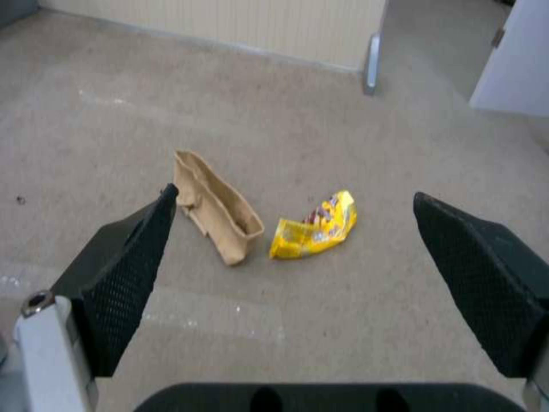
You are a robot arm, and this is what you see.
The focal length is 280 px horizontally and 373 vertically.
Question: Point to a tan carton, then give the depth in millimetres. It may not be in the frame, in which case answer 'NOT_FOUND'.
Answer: column 215, row 211, 489 mm

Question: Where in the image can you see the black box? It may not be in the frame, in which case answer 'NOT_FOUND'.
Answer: NOT_FOUND

